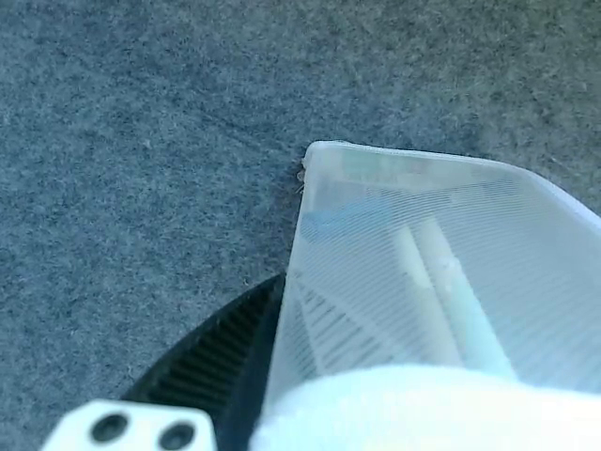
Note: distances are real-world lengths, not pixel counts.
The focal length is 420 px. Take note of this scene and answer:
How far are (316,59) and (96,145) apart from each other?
4.84 inches

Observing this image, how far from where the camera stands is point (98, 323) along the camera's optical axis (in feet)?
0.720

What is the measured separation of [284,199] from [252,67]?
0.071 metres

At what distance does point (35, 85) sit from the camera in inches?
8.57

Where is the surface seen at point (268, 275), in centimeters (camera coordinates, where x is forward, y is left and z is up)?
(22.4, 1.9, -2.2)

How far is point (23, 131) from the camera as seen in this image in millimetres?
217

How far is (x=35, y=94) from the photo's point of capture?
0.218 meters

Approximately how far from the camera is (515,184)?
0.755 feet

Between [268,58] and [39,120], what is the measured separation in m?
0.121

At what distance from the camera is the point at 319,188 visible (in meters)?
0.226

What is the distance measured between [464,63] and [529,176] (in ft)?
0.230

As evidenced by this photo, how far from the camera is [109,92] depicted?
220mm

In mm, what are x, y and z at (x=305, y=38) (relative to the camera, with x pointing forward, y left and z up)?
(225, -1, 104)

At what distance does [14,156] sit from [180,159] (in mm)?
83

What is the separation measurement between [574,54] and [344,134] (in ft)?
0.441

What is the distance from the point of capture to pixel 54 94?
0.218m

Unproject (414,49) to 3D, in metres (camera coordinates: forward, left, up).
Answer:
(0.228, -0.059, 0.099)

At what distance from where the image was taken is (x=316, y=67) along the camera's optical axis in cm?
22.5
